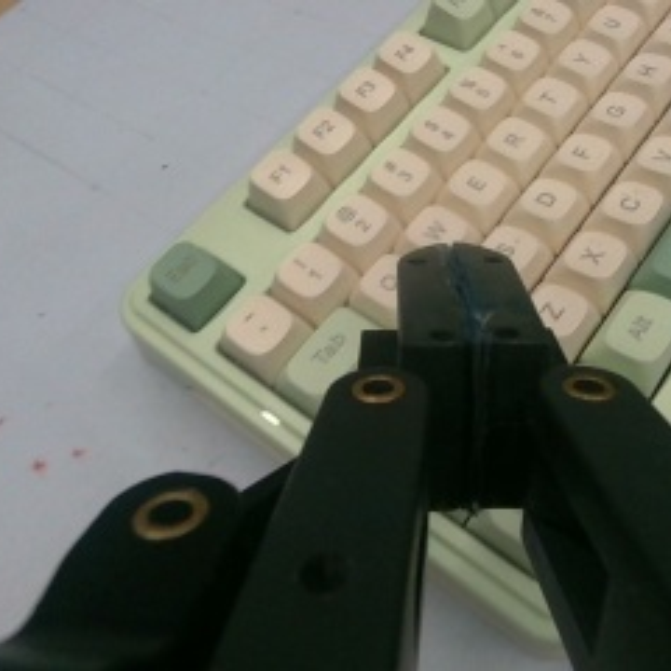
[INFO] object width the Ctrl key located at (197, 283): 2.0 centimeters.
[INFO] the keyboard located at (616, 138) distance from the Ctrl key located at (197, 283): 11.9 centimeters.
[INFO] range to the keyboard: 16.8 centimeters.
